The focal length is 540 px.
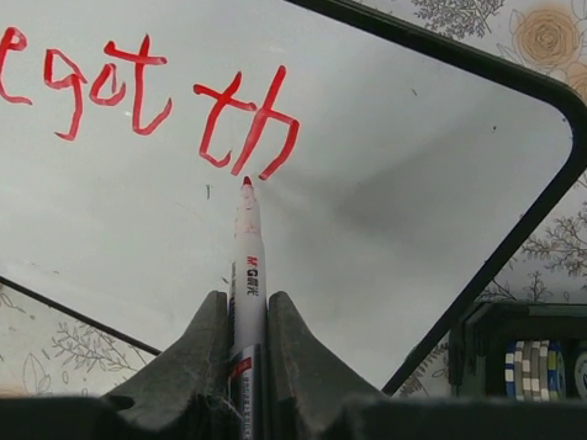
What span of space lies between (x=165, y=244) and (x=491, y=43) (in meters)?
0.242

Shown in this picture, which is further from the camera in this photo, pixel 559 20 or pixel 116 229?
pixel 559 20

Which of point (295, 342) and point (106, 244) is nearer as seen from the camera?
point (295, 342)

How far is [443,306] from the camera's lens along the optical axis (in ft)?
0.690

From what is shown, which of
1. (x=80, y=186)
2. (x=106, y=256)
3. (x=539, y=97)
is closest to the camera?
(x=539, y=97)

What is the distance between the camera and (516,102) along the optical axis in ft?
0.513

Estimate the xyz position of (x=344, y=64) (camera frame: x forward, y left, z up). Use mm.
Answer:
(165, -15, 47)

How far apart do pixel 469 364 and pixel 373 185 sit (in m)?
0.144

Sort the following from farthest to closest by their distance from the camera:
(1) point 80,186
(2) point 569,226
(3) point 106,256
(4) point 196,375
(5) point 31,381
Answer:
(2) point 569,226
(5) point 31,381
(3) point 106,256
(1) point 80,186
(4) point 196,375

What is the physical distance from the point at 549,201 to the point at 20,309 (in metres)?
0.295

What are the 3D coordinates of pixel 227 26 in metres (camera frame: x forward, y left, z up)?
(0.168, 0.021, 0.061)

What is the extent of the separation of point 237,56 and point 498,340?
7.64 inches

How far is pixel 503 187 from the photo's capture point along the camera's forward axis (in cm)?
17.3

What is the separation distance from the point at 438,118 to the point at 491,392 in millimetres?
163

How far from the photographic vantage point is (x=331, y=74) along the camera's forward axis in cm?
16.8

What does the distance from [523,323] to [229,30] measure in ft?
0.678

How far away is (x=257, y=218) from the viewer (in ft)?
0.557

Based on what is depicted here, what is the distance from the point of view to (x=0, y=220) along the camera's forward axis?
260 mm

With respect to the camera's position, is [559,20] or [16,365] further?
[559,20]

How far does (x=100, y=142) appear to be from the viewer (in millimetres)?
210

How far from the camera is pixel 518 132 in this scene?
161 mm

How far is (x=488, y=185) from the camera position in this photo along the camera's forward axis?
0.570 feet

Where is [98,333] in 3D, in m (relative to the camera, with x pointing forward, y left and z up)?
(0.317, 0.120, -0.070)
